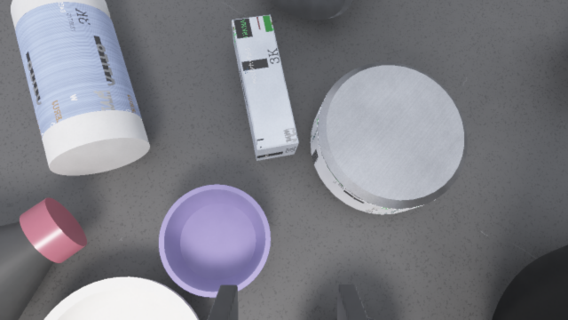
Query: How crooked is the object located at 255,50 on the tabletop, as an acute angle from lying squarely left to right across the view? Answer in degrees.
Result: 78
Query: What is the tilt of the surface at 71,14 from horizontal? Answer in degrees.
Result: 24
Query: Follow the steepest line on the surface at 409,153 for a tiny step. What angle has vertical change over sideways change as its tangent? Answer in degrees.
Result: 0
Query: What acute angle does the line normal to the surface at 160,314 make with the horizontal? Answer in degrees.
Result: 90
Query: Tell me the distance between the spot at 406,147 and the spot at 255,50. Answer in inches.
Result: 4
